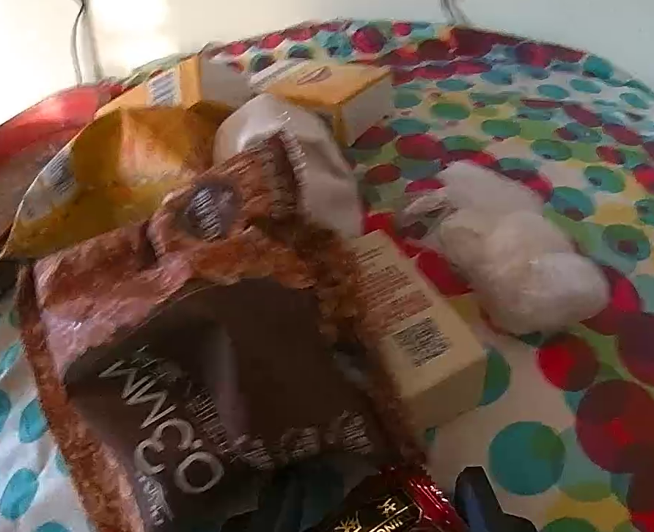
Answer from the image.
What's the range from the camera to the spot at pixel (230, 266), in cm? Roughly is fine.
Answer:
Approx. 10 cm
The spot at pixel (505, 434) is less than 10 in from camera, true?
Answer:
Yes
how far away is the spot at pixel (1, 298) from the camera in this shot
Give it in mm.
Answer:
Approx. 227 mm
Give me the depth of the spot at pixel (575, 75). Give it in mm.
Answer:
Approx. 290 mm
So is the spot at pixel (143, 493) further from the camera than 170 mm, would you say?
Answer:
No
